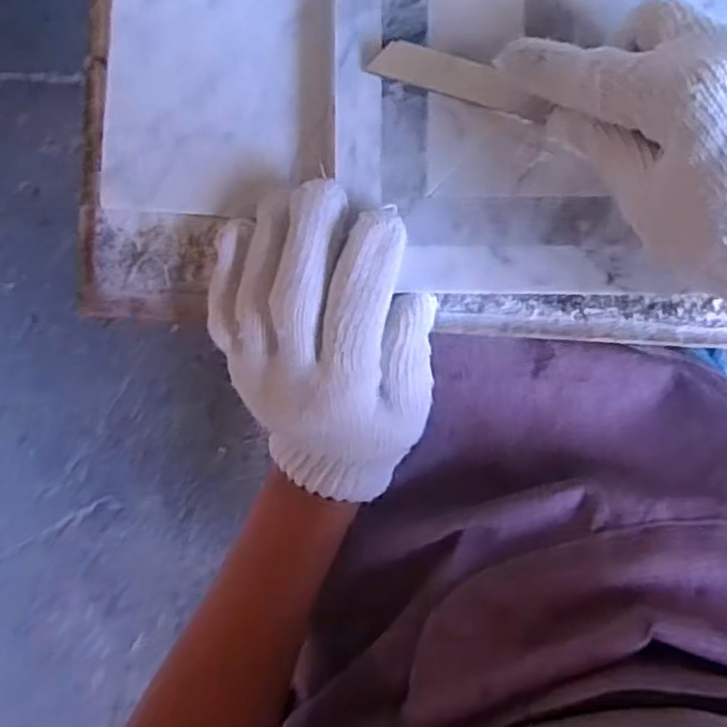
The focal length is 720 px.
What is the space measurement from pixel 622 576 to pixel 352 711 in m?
0.148

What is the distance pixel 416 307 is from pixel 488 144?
0.075 meters

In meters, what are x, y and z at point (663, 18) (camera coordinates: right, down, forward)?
(0.106, -0.121, 0.233)

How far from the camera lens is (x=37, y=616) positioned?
1.258 meters

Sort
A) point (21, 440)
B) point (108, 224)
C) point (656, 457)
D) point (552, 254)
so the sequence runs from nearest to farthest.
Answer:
point (552, 254), point (108, 224), point (656, 457), point (21, 440)

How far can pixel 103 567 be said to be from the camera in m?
1.244

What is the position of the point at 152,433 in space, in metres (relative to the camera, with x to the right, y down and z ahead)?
(-0.345, 0.101, 1.248)

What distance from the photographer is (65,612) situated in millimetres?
1253

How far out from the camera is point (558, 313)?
1.055ft

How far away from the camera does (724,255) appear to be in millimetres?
224

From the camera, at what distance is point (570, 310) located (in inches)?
12.54

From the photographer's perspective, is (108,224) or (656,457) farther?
(656,457)

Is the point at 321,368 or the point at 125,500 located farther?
the point at 125,500

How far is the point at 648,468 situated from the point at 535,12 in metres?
0.317

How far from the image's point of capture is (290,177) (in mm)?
310

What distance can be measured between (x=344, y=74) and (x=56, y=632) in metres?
1.199

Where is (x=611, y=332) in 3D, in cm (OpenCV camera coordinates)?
(11.1, -1.6, 32.2)

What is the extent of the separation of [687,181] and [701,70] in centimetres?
3.5

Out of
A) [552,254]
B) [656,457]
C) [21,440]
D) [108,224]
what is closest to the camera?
[552,254]

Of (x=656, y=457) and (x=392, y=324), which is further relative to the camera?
(x=656, y=457)

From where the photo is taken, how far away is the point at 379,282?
0.287 metres

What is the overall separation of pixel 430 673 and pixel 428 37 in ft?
0.986

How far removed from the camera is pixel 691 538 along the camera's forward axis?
1.263 feet
